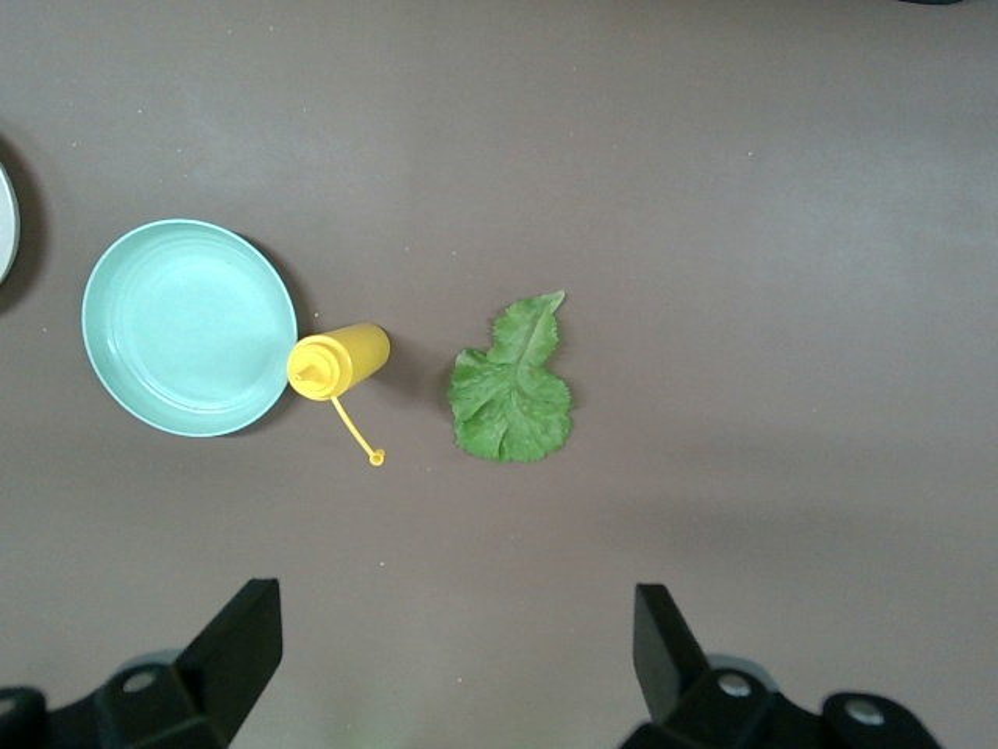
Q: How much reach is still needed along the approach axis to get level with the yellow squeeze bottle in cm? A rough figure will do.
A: 26
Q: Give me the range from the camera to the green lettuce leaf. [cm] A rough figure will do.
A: 57
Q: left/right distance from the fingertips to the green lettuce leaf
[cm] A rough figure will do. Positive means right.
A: +2
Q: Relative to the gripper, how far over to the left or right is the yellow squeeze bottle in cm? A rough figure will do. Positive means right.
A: -11
